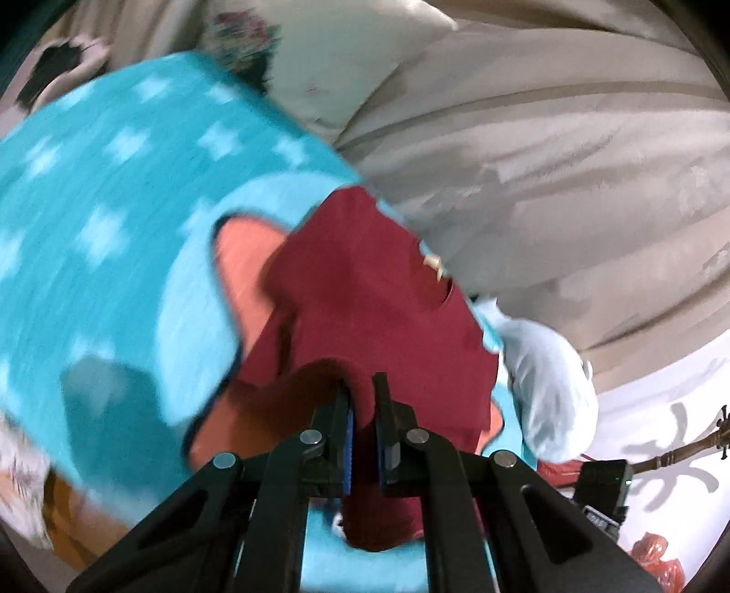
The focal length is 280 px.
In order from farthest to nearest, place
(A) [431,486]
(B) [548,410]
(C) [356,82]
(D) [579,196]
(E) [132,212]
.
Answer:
(B) [548,410] → (D) [579,196] → (C) [356,82] → (E) [132,212] → (A) [431,486]

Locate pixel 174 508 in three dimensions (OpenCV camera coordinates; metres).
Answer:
(-0.046, 0.050, 0.043)

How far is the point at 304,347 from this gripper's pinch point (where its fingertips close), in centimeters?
10.6

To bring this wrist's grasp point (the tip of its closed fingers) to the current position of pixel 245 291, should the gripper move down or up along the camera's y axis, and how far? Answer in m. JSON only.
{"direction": "up", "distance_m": 0.048}

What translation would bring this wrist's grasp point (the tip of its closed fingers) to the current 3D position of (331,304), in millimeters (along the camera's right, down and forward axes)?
(-29, -36, 126)

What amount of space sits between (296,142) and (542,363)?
59.9 cm

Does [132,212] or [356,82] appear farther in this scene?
[356,82]

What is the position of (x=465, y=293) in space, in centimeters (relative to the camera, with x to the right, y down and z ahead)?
(22.0, -2.6, 57.4)

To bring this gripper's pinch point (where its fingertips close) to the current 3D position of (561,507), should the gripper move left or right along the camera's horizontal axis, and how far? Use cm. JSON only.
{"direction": "right", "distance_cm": 4.9}

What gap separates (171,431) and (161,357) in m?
0.056

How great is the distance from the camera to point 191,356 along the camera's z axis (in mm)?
184

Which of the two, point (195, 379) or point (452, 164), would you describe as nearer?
point (195, 379)

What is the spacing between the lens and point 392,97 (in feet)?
1.071

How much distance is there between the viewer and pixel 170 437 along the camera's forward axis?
15.1 centimetres

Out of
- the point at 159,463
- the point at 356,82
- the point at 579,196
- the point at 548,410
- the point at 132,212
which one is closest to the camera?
the point at 159,463

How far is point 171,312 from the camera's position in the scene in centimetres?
18.3

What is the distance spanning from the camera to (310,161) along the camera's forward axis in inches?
13.68

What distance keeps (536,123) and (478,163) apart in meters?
0.117

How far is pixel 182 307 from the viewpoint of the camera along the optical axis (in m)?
0.190

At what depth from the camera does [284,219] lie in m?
0.286

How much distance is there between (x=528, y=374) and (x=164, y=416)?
601 mm

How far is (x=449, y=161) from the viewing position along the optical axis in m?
0.381

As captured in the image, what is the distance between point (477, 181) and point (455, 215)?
77 mm

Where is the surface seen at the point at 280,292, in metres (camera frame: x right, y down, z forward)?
(-0.073, -0.012, 0.240)

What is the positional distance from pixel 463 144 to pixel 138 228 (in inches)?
16.62

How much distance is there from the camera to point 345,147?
16.86 inches
